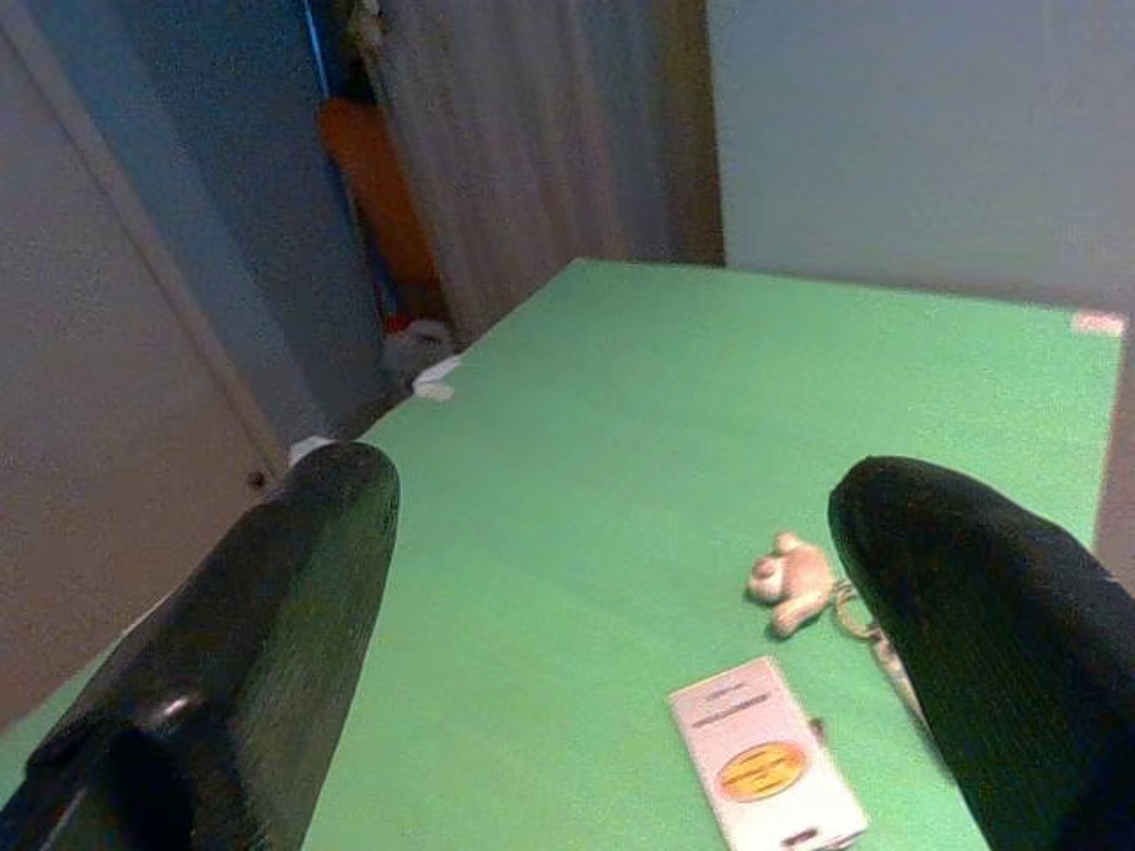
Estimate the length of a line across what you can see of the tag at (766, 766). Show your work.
Real span ~ 5.4 cm
Opposite edges: (706, 796), (817, 741)
Apparent span = sqrt((817 - 706)**2 + (796 - 741)**2) = 124 px
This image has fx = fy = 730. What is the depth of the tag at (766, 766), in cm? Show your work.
Distance from the camera = focal length * real span / apparent span = 730 * 5.4 / 124 = 31.8 cm
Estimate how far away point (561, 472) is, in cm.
48.8
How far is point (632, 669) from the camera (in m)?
0.363
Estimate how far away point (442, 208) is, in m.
0.968
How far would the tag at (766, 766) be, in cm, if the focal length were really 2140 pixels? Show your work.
Distance from the camera = focal length * real span / apparent span = 2140 * 5.4 / 124 = 93.2 cm
